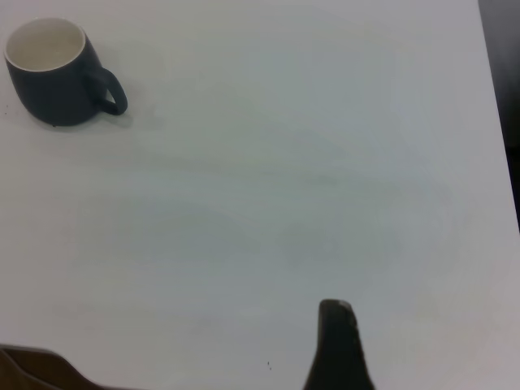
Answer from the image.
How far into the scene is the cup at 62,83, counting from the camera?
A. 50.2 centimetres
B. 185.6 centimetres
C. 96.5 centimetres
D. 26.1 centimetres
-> A. 50.2 centimetres
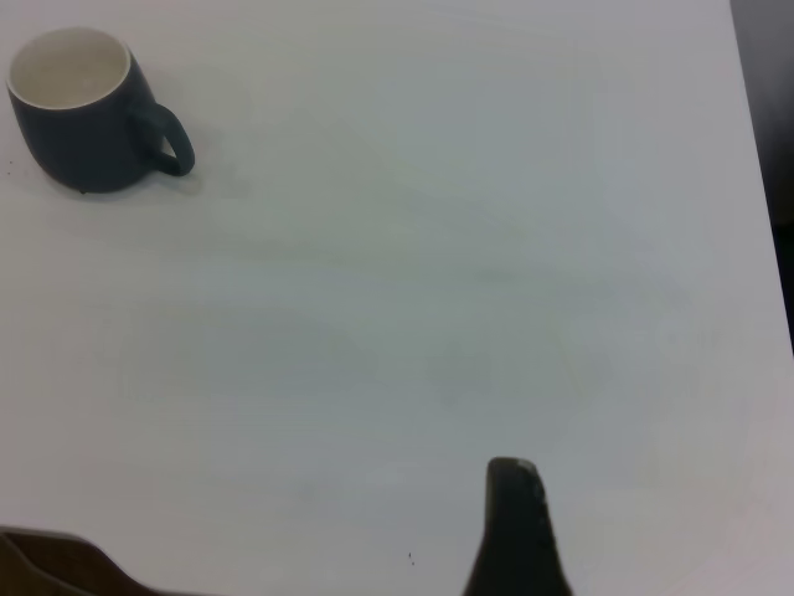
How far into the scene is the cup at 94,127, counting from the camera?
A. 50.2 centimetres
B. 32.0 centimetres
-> A. 50.2 centimetres
